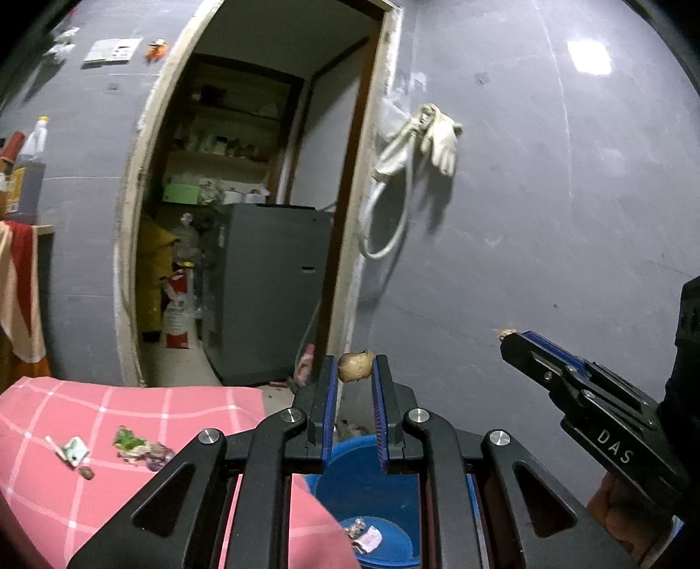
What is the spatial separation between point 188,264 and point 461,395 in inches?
61.25

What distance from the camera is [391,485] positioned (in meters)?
0.450

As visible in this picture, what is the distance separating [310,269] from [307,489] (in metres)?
1.075

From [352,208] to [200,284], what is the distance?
1.079m

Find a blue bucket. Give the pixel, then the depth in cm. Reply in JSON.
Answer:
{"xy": [372, 490], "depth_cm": 45.7}

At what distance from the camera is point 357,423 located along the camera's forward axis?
1031mm

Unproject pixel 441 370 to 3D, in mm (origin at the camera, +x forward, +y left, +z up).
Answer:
(750, -267, -225)

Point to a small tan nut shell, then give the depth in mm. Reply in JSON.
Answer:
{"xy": [355, 367], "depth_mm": 123}

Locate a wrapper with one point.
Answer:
(73,451)

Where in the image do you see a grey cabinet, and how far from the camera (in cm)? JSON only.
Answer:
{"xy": [267, 289], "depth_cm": 112.5}

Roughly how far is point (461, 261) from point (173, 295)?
1.478 meters

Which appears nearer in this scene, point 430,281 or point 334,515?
point 334,515

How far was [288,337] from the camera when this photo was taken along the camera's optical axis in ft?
4.099

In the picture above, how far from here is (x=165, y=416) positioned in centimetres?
28.2

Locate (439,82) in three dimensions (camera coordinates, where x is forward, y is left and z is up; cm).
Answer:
(71.6, -32.0, 77.6)

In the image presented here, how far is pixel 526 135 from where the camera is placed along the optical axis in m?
0.506

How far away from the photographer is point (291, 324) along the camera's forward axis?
124.3 centimetres

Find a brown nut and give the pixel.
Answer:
(86,472)

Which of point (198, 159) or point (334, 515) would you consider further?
point (198, 159)

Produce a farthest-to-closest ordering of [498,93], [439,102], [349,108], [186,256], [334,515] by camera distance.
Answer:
[186,256], [349,108], [439,102], [498,93], [334,515]

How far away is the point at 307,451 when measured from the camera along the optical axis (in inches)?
2.68

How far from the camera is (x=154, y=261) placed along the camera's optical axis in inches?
48.10

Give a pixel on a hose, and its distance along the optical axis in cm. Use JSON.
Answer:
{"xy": [410, 165], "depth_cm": 73.6}
